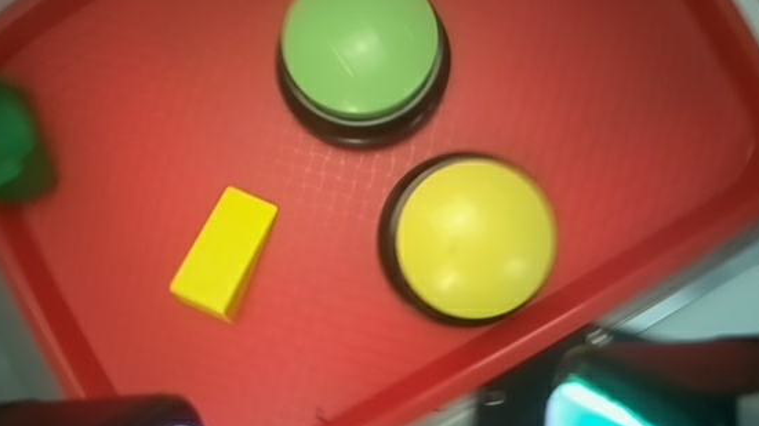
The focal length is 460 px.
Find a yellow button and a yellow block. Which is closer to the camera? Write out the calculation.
Yellow button: at (475, 236), depth ≈ 19.4 cm
Yellow block: at (227, 254), depth ≈ 21.9 cm
Comparison: 19.4 < 21.9
Answer: yellow button
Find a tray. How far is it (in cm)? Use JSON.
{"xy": [627, 102], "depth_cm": 23.2}
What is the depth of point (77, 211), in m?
0.241
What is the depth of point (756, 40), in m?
0.221
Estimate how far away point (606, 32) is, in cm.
23.2
